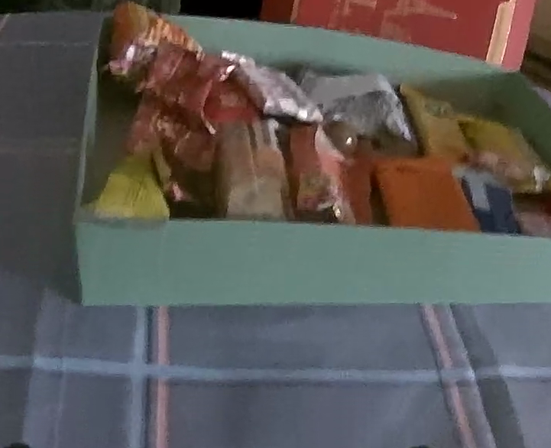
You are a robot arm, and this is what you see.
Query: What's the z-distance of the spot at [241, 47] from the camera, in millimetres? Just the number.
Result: 441
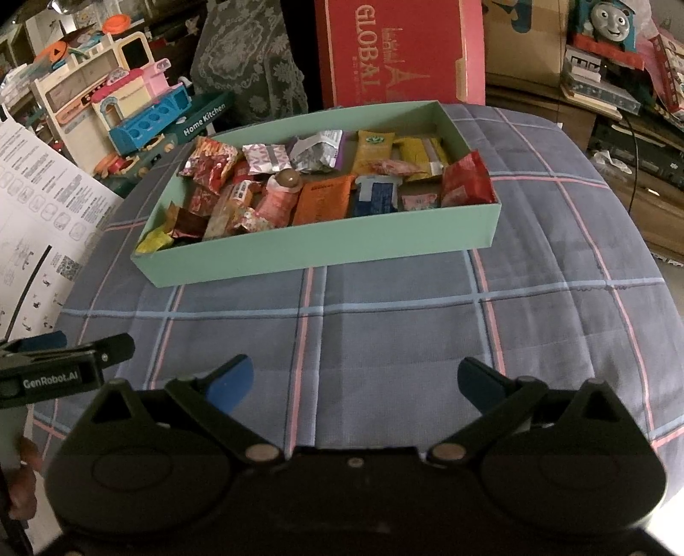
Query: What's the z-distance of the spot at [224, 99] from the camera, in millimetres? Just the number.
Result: 863
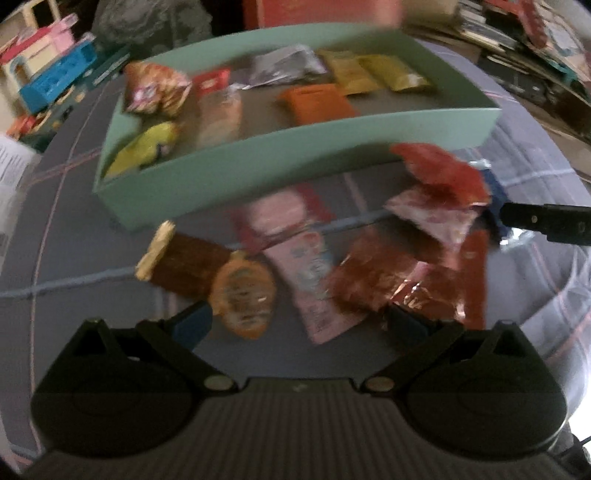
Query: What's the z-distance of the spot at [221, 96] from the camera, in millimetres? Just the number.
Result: 236
